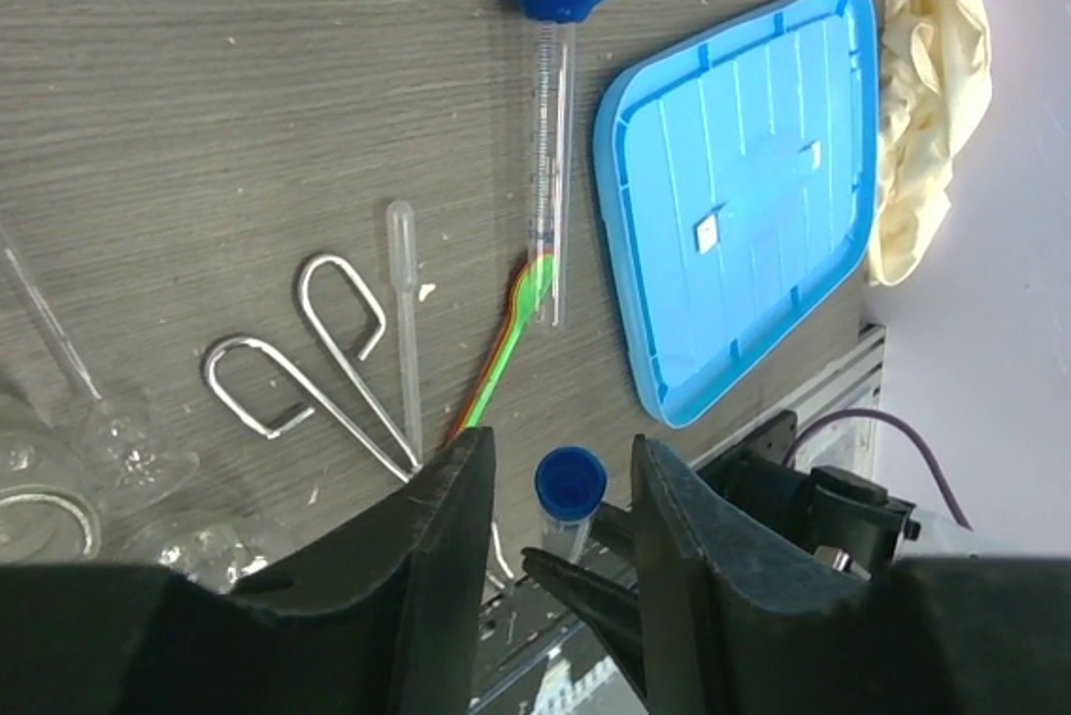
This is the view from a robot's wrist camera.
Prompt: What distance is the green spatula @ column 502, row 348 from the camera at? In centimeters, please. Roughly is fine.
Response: Roughly 39 cm.

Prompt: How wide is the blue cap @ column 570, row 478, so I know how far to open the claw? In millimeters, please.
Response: Roughly 13 mm.

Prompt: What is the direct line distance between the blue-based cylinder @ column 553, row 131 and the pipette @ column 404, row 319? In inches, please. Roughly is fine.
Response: Roughly 5 in.

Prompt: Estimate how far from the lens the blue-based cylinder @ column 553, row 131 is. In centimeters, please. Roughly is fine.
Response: Roughly 39 cm.

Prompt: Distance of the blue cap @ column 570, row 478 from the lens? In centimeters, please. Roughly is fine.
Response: Roughly 14 cm.

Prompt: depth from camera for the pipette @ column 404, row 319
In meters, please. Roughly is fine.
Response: Roughly 0.34 m.

